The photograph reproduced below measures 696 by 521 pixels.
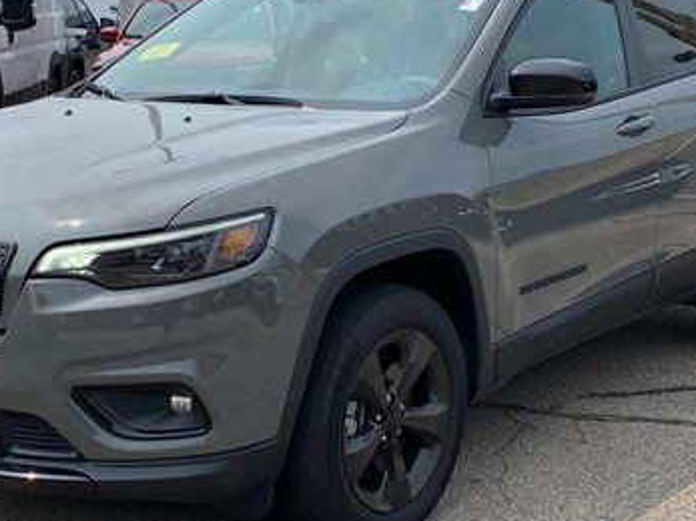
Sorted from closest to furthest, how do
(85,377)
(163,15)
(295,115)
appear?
(85,377), (295,115), (163,15)

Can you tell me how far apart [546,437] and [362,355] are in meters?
1.44

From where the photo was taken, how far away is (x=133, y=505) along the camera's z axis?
4.36 metres

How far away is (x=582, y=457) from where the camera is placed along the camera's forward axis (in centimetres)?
482

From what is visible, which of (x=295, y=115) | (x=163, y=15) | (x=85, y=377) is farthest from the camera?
(x=163, y=15)

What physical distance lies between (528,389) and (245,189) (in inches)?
91.8

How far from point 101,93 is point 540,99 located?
5.59ft

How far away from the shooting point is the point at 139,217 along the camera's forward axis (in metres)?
3.49

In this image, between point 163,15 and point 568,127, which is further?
point 163,15

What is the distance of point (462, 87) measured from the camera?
4386mm

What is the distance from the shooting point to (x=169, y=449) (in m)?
3.51

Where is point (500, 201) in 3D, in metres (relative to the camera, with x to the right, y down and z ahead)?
(0.49, -0.19, 4.35)

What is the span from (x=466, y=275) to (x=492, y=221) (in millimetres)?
201

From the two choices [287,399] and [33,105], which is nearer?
[287,399]

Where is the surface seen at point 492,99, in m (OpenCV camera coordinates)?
(0.47, -0.52, 4.42)

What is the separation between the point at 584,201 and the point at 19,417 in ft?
7.09

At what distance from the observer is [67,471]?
352 centimetres

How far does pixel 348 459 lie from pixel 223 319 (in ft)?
2.13

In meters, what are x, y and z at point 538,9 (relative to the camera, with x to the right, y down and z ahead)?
(0.68, -0.89, 4.84)

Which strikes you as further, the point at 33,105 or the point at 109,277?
the point at 33,105

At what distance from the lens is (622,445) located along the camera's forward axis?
4.95 m

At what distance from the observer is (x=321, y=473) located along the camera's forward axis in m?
3.75

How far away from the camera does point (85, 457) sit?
3.52 m
